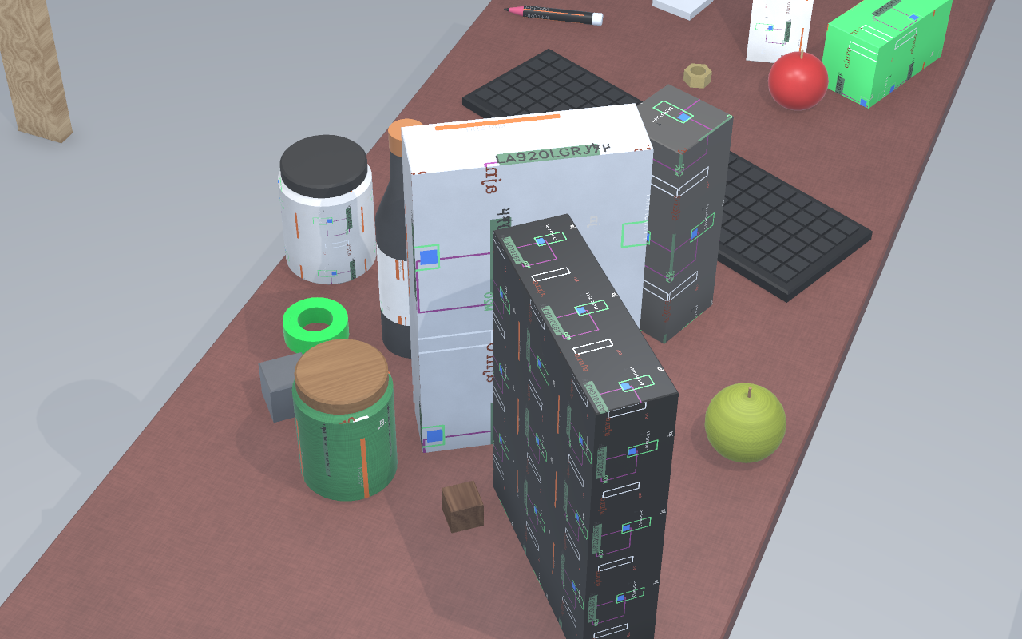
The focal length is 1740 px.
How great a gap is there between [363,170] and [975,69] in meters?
1.78

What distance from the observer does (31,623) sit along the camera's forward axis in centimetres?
133.9

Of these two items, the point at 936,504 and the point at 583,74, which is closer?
the point at 583,74

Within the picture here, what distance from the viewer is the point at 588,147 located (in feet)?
4.24

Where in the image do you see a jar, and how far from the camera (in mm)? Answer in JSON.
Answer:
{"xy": [327, 209], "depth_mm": 1560}

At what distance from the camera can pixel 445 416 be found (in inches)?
56.92

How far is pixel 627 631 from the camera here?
4.256ft

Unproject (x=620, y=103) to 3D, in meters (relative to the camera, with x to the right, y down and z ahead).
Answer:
(0.114, -0.225, 1.813)

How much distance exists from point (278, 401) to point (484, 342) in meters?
0.20

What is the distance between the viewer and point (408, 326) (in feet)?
5.02

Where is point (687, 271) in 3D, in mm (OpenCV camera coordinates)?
(155, -43, 1536)

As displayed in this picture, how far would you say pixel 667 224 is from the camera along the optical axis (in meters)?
1.48

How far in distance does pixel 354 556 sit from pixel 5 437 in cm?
114.7

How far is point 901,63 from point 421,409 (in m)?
0.72

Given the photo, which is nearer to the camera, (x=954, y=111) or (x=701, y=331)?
(x=701, y=331)

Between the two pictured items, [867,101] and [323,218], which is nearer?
[323,218]

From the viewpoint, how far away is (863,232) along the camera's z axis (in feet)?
5.47

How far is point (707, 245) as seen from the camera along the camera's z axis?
1.54m
